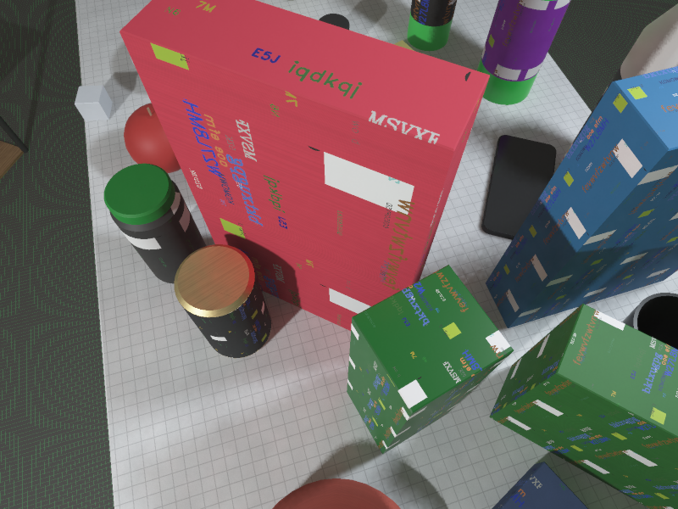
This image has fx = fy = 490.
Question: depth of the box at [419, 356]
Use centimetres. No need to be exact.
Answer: 28

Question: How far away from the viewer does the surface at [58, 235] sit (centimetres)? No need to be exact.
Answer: 132

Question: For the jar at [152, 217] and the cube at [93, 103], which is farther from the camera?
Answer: cube

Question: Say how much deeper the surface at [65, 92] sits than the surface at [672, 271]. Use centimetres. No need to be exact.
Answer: 106

